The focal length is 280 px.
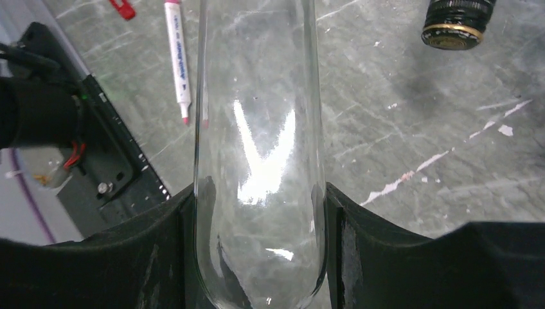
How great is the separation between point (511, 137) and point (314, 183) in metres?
0.16

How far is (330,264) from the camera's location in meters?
0.11

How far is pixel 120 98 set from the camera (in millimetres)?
280

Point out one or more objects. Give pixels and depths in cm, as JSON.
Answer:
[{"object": "table", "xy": [385, 128], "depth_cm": 20.9}]

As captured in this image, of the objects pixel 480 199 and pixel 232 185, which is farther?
pixel 480 199

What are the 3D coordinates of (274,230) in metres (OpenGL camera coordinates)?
(-0.001, -0.028, -0.100)

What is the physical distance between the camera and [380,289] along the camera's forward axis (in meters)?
0.06

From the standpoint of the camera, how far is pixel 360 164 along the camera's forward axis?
217 millimetres

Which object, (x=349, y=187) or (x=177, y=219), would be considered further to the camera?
(x=349, y=187)

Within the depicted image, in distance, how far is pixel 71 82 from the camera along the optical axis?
0.922 feet

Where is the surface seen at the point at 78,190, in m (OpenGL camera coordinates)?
(-0.216, -0.041, -0.300)

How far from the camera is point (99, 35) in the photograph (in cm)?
27.9

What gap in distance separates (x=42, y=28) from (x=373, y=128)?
0.35 meters

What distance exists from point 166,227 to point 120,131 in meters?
0.23

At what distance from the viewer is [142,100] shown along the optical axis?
27.2 centimetres

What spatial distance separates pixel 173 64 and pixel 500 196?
27.6 centimetres

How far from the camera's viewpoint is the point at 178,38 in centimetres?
24.6

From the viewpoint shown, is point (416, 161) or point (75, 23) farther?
point (75, 23)
